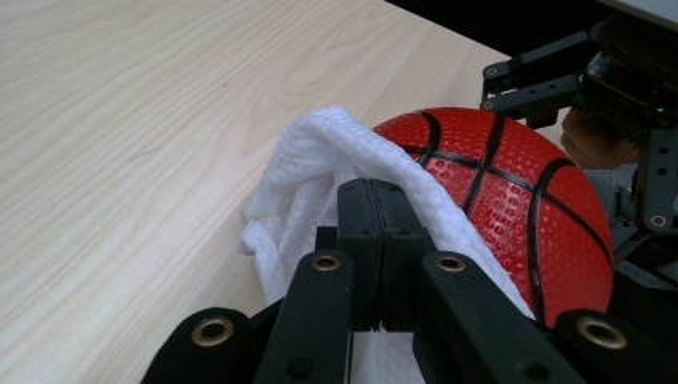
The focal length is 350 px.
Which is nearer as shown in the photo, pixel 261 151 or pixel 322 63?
pixel 261 151

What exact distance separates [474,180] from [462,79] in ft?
0.925

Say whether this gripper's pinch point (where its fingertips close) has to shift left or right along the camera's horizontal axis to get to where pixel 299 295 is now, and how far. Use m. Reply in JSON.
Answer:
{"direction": "left", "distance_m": 0.017}

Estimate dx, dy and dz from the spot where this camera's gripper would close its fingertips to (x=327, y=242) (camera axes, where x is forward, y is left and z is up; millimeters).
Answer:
(-23, 13, -6)

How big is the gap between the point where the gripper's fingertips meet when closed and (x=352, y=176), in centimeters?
2.1

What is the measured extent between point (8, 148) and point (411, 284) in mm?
269

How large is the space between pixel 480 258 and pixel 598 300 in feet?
0.200

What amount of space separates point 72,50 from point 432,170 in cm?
31.3

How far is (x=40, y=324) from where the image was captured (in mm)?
167

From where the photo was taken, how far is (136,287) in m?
0.185

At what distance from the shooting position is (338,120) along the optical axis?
0.120 meters

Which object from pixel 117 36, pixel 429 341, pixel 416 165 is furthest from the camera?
pixel 117 36

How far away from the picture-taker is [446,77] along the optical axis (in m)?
0.354

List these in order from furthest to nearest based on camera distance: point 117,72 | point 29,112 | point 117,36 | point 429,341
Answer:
1. point 117,36
2. point 117,72
3. point 29,112
4. point 429,341

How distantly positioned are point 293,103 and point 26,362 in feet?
0.746

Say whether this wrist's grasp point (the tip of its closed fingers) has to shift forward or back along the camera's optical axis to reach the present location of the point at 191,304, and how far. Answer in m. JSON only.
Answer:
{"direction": "forward", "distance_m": 0.072}

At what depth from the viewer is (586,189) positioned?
129 mm

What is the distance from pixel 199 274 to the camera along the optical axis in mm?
195

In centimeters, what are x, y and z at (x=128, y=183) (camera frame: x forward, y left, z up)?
(22.0, 13.4, 0.6)

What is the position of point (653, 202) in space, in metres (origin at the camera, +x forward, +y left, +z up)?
(0.158, -0.144, -0.005)

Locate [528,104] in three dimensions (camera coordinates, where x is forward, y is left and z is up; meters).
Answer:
(0.196, -0.108, 0.050)

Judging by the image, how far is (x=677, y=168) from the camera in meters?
0.158

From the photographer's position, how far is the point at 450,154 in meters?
0.125

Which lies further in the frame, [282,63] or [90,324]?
[282,63]

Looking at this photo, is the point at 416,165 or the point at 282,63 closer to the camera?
the point at 416,165

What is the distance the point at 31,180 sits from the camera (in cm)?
20.9

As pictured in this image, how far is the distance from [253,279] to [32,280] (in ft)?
0.364
